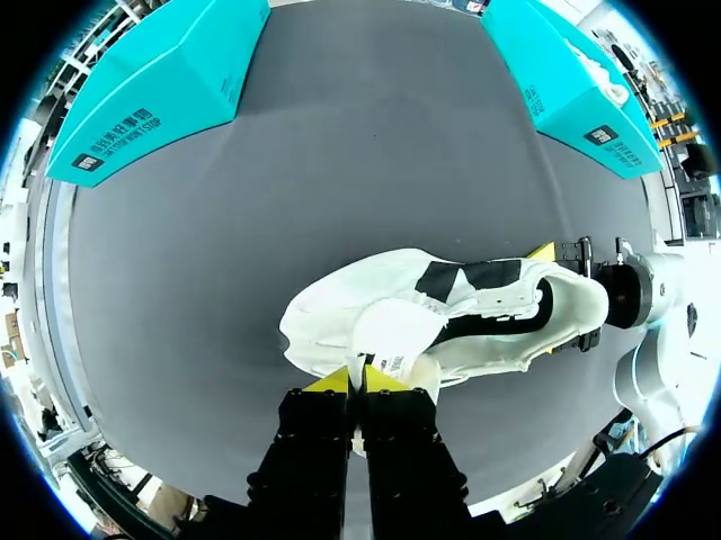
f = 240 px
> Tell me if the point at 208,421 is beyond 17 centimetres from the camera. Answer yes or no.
Yes.
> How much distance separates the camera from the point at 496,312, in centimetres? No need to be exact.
14 centimetres.
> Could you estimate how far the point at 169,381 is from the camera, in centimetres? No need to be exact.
22 centimetres.
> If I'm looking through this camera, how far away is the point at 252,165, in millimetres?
214 millimetres.
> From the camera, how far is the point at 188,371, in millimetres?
225 millimetres.
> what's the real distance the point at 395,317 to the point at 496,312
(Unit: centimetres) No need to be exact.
7 centimetres.
